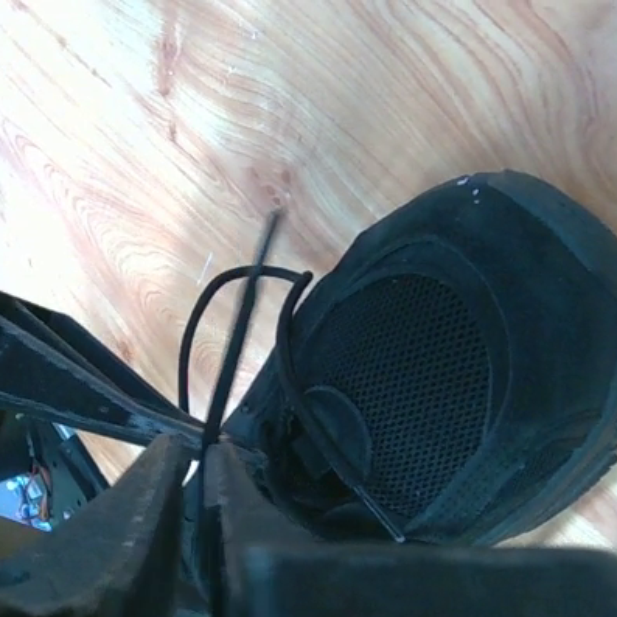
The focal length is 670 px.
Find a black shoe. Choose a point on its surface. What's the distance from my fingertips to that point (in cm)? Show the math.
Where the fingertips would meet: at (193, 450), depth ≈ 14.9 cm
Black shoe: at (457, 384), depth ≈ 15.7 cm
Ahead = object depth − fingertip depth = 15.7 − 14.9 = 0.8 cm
Right of the fingertips ≈ 6.2 cm
Down from the fingertips ≈ -1.4 cm
Distance = √(ahead² + right² + down²) = √(0.8² + 6.2² + (-1.4)²) = 6.4 cm
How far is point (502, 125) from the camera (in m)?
0.196
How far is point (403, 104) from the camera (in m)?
0.220
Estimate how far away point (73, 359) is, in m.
0.163
